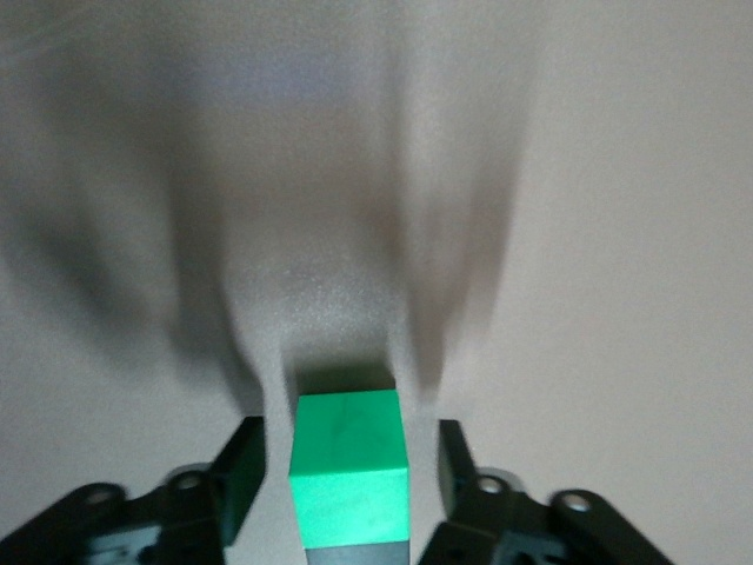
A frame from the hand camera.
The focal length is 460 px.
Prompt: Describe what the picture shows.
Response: A bright green block sits on a plain, pale grey surface between two black gripper fingers, with soft shadows stretching out beyond it.

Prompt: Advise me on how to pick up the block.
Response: Center it between the two fingers and close them gently on its opposite sides.

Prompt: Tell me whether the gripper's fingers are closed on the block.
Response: No, there are gaps on both sides.

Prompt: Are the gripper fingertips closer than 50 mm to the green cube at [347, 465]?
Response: yes

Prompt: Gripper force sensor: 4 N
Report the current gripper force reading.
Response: 4 N

